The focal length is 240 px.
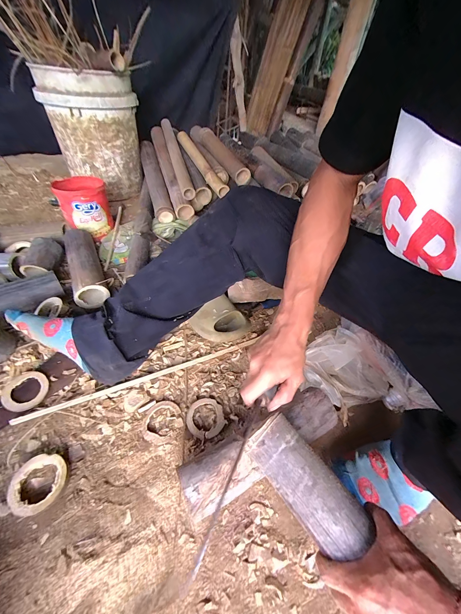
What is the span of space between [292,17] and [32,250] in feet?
7.14

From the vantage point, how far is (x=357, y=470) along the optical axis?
382 millimetres

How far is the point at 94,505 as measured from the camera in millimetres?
356

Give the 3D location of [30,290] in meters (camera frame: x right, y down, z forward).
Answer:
(-0.439, -0.036, 0.536)

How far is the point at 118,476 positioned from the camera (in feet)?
1.26

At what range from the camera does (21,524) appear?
33.6cm

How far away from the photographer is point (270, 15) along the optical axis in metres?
1.91

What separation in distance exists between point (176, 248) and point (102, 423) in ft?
1.15

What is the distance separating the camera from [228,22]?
105.0 centimetres

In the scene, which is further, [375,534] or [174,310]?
[174,310]

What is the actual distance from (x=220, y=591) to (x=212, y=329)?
1.244ft

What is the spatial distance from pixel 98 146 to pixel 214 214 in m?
0.62

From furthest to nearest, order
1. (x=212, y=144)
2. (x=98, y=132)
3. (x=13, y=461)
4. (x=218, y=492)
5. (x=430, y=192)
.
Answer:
(x=212, y=144) → (x=98, y=132) → (x=13, y=461) → (x=218, y=492) → (x=430, y=192)

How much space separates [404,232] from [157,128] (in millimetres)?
1113

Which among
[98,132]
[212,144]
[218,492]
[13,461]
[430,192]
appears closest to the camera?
[430,192]

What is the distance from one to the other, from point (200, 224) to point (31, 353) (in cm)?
42.3

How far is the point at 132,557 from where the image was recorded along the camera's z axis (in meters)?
0.32

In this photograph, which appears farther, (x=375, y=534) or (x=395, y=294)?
(x=395, y=294)

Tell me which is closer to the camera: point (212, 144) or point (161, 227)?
point (161, 227)

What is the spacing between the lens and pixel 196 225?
49.0 centimetres

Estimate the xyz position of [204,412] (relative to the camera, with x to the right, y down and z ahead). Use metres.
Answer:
(-0.047, 0.194, 0.450)

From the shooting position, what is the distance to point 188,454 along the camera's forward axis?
402 mm

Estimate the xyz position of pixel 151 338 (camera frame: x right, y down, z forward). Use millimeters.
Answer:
(-154, 61, 478)
